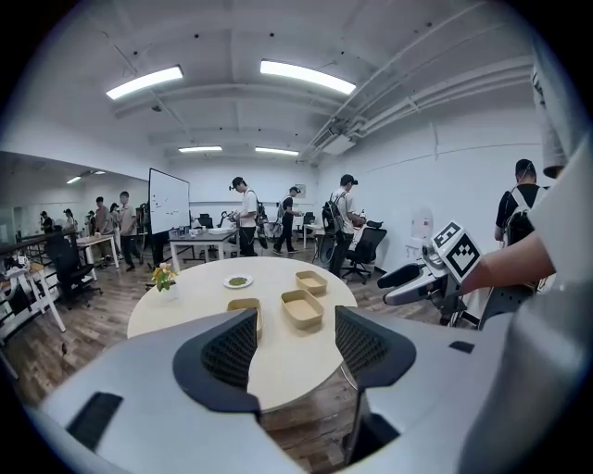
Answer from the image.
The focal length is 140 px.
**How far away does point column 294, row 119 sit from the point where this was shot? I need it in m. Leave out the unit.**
2.884

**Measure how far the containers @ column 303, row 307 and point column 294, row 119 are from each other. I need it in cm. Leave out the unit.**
402.1

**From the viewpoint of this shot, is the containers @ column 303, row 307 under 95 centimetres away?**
yes

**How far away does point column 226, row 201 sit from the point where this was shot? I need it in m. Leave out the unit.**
4.391

